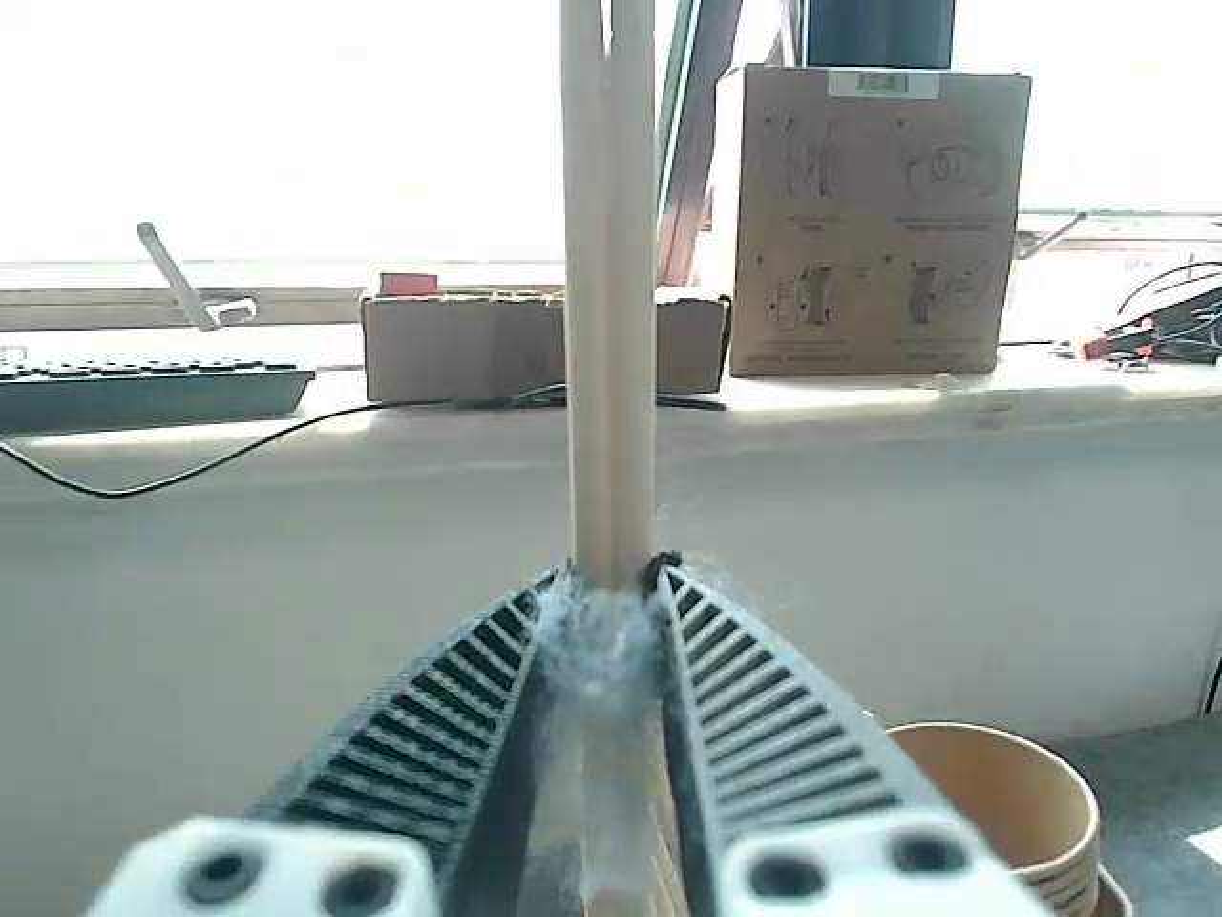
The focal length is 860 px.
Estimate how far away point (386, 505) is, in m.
0.440
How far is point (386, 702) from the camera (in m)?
0.102
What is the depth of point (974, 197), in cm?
52.7
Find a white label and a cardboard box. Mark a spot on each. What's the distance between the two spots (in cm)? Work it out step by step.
White label: pixel (883, 83), depth: about 50.3 cm
Cardboard box: pixel (879, 218), depth: about 52.1 cm
Offset in the image plane: about 7.4 cm
Depth offset = 52.1 - 50.3 = 1.8 cm
Total distance = sqrt(offset in the image plane^2 + depth offset^2) = sqrt(7.4^2 + 1.8^2) = 7.6 cm
